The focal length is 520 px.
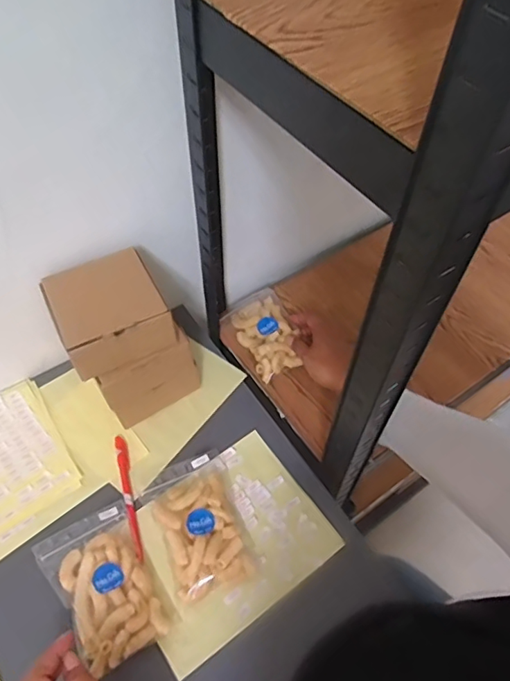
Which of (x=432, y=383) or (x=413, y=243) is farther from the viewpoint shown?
(x=432, y=383)

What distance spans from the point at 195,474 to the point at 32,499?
183 mm

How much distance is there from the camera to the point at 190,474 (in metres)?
0.57

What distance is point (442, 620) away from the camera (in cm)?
27.6

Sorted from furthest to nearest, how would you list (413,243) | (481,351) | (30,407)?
1. (481,351)
2. (30,407)
3. (413,243)

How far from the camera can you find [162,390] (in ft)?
2.00

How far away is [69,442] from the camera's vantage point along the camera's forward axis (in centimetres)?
61.8

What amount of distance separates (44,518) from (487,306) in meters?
0.64

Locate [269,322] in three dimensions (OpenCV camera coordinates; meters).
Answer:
(0.020, -0.024, 0.710)

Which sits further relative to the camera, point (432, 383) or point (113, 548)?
point (432, 383)

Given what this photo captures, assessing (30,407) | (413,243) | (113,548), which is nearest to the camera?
(413,243)

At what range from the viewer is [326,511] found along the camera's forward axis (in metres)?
0.56

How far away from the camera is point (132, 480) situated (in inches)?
23.14

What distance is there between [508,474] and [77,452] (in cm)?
45.6

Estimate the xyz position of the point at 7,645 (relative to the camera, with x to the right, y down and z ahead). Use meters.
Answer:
(-0.236, 0.291, 0.499)

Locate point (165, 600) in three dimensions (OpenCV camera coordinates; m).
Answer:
(-0.089, 0.257, 0.518)

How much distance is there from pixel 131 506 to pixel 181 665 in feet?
0.53

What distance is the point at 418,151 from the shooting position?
0.27 m

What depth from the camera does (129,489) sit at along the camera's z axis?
58.1 centimetres

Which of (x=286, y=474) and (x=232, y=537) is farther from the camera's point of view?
(x=286, y=474)

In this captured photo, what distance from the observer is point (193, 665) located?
1.619ft

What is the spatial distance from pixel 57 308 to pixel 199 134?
0.22 metres

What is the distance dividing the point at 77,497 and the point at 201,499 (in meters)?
0.14
